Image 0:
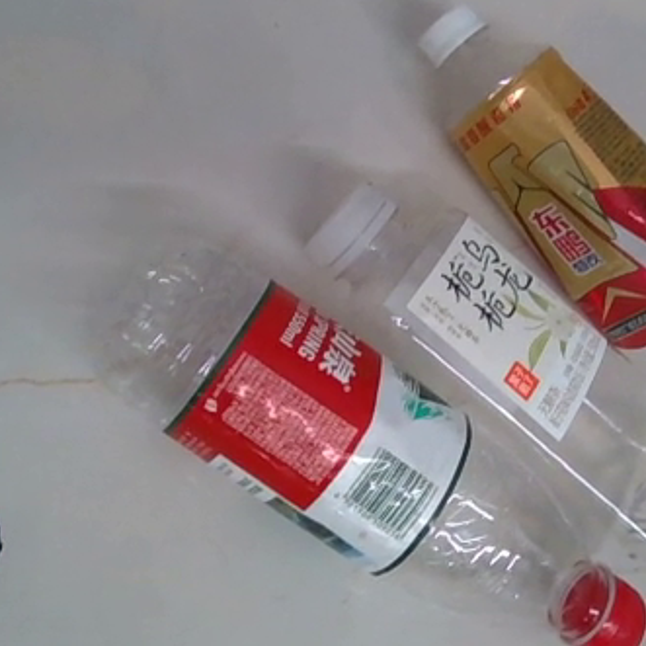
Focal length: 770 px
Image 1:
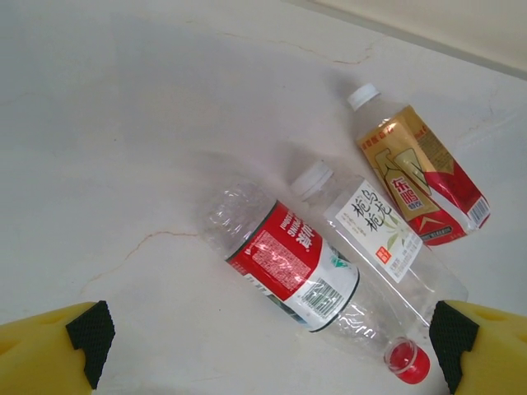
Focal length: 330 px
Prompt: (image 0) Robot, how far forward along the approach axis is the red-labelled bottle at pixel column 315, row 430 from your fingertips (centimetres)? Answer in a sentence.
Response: I'd say 12.7 cm.

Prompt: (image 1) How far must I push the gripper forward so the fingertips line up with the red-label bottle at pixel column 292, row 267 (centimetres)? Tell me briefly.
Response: About 12.4 cm.

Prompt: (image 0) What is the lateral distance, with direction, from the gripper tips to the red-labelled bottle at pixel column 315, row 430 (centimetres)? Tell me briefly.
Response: 1.5 cm left, roughly.

